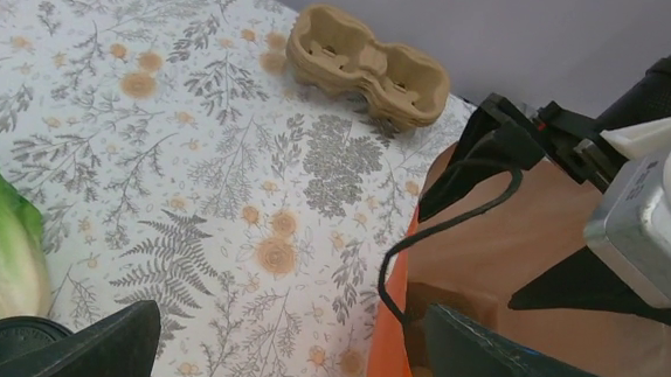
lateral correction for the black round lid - Left
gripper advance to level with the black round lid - 6.8 cm
